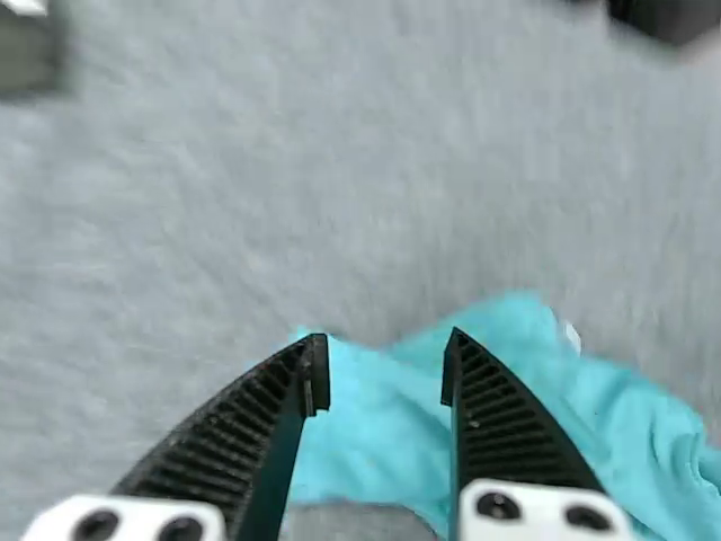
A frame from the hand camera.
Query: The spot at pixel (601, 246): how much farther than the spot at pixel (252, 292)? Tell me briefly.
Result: Estimated 0.050 meters.
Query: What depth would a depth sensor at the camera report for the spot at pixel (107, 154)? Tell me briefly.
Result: Looks like 0.259 meters.
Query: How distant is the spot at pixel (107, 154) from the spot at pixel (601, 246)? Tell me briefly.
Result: 0.281 meters
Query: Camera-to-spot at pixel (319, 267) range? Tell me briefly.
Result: Around 0.269 meters.
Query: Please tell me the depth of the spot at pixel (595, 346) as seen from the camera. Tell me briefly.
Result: It's 0.295 meters away.
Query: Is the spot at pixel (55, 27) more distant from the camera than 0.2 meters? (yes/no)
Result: Yes
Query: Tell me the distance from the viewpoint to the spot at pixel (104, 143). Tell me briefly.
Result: 0.260 meters from the camera.
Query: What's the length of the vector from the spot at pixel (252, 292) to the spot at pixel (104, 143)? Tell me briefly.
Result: Around 0.106 meters, point to point.
